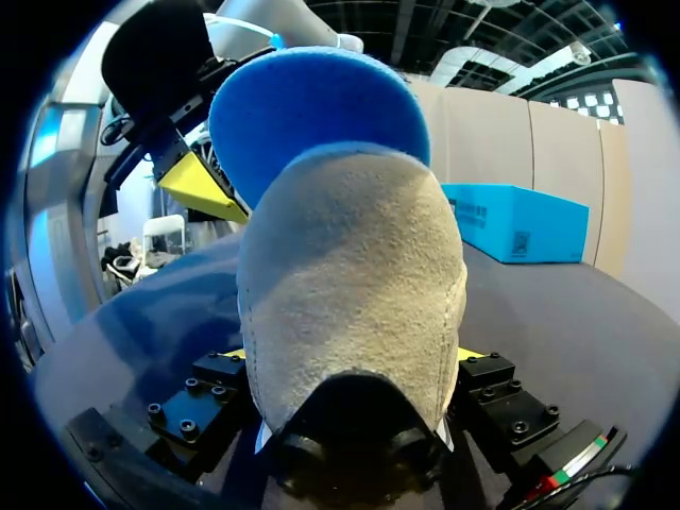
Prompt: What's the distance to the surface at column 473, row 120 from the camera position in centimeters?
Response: About 142.7 cm

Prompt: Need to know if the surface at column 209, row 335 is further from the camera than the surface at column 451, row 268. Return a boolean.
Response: True

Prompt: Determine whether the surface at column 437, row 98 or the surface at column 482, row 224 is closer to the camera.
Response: The surface at column 482, row 224

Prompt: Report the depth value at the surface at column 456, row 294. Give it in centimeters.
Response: About 6.3 cm

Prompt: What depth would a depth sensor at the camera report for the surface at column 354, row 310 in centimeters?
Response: About 5.5 cm

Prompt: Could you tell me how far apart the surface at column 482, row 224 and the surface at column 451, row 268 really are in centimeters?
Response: About 42.6 cm

